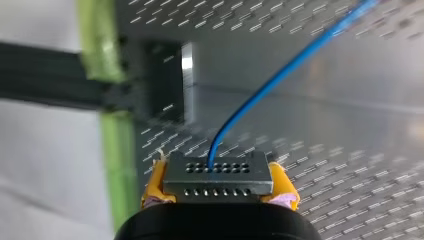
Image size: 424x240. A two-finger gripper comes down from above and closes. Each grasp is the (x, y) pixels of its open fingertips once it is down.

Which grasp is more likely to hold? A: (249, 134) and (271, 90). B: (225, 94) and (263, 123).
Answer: B

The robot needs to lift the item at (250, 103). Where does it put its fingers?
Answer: [[238, 93], [258, 115]]

